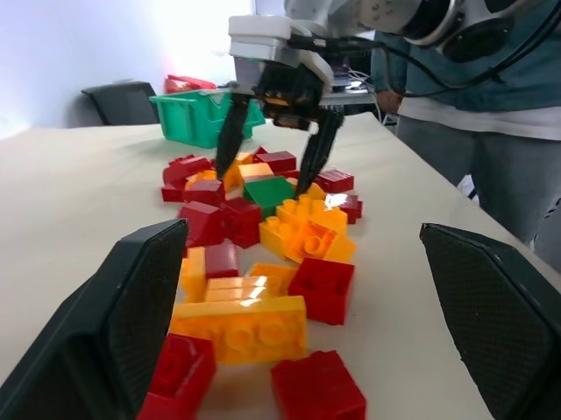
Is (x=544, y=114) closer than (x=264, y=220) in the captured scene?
No

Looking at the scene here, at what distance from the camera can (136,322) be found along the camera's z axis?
0.067 m

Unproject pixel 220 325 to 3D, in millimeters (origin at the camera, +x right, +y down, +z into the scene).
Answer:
(-29, 54, 164)

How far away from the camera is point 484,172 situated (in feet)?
3.013

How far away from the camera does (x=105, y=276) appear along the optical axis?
0.066 meters

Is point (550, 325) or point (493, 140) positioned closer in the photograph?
point (550, 325)

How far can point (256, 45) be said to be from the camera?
0.761ft

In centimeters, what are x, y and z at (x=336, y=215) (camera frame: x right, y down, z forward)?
(4.2, 0.3, 25.9)

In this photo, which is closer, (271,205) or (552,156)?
(271,205)

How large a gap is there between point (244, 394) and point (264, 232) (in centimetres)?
13.2

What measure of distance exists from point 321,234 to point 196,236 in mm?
96

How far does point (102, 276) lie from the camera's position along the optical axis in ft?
0.218

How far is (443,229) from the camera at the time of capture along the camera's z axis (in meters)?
0.095

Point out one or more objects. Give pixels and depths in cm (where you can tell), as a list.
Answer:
- black chair (123,101)
- person (473,132): 88.9 cm
- green block (267,191): 30.6 cm

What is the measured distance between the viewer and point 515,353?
6.3 cm

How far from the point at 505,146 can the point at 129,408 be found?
1.007 m

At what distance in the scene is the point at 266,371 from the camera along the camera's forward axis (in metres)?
0.174

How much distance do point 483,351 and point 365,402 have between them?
7.7 cm
